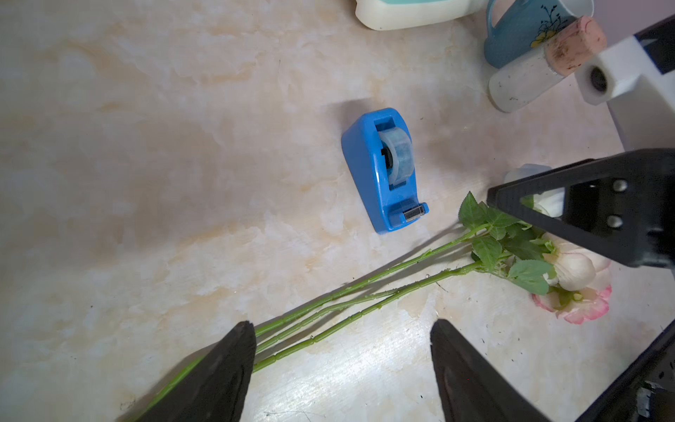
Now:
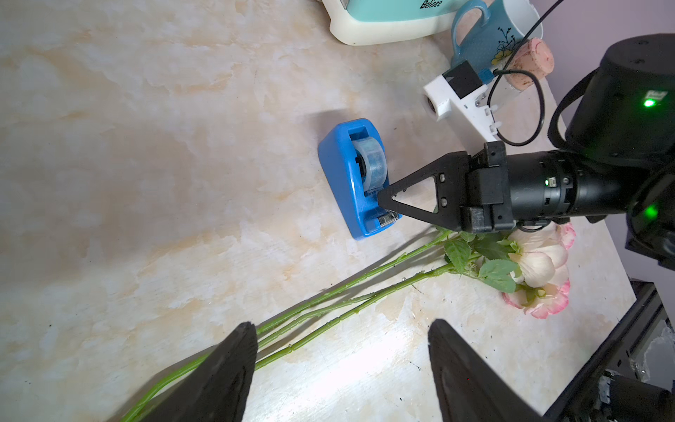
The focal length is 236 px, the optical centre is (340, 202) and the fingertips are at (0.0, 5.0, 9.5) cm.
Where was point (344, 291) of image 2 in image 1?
[366, 286]
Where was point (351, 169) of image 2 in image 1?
[376, 161]
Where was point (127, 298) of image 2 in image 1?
[158, 284]
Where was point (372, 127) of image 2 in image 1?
[398, 117]
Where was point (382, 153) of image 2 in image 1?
[410, 144]
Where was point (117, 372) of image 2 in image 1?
[151, 353]
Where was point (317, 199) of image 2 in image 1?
[340, 192]
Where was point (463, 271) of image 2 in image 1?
[492, 270]
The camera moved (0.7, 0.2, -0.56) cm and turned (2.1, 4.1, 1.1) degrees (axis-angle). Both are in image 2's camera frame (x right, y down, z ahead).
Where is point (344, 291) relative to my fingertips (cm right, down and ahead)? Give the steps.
In image 1: (366, 286)
Lens distortion: small
Without the rotation = (366, 286) rotated by (-2.1, -4.1, -1.1) degrees = (351, 295)
Shift in x = 351 - 344 = 7 px, too small to triangulate
Depth ≈ 25.5 cm
Right of the camera ≈ 0.4 cm
Down from the camera ≈ 9.0 cm
Offset = (right, down, depth) - fingertips = (0.4, 9.0, 25.5) - (0.0, 5.0, 9.5) = (0.4, 4.0, 16.0) cm
Is that point where the fingertips would close? no
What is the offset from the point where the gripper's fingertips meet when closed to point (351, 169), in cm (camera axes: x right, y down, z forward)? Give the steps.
In image 1: (376, 161)
Lens distortion: small
Without the rotation = (376, 161) rotated by (-2.1, -4.1, -1.1) degrees = (358, 170)
Shift in x = 358 - 351 = 7 px, too small to triangulate
Depth ≈ 23.7 cm
Right of the camera ≈ 1.1 cm
Down from the camera ≈ -3.1 cm
Offset = (right, down, depth) - fingertips = (1.1, -3.1, 23.7) - (0.0, 5.0, 9.5) = (1.1, -8.1, 14.2) cm
Is that point where the fingertips would close? no
